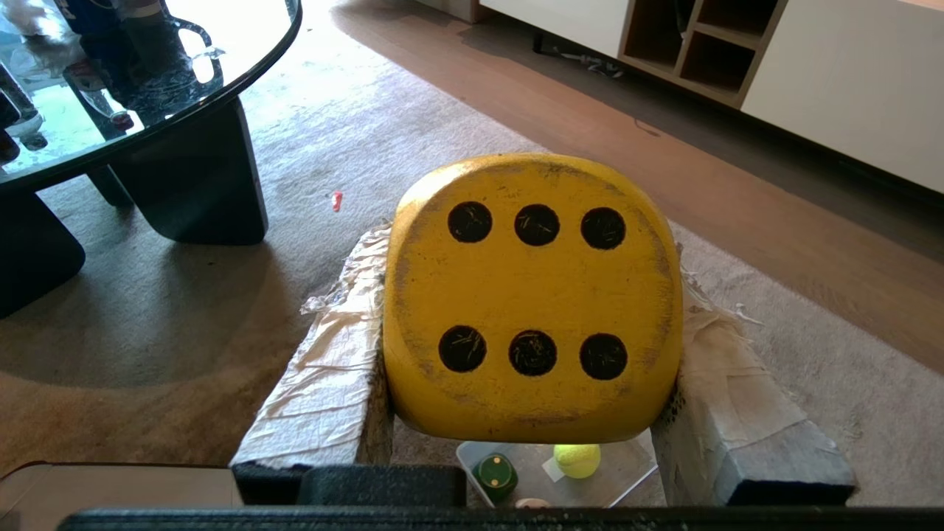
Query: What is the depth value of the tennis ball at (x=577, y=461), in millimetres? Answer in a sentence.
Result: The tennis ball at (x=577, y=461) sits 666 mm from the camera.
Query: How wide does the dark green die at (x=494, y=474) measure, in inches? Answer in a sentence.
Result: In reality, the dark green die at (x=494, y=474) is 2.0 in wide.
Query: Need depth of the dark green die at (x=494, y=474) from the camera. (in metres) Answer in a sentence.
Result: The camera is separated from the dark green die at (x=494, y=474) by 0.657 m.
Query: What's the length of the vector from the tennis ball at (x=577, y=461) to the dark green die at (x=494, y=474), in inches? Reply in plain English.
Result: Straight-line distance, the tennis ball at (x=577, y=461) to the dark green die at (x=494, y=474): 4.7 in.
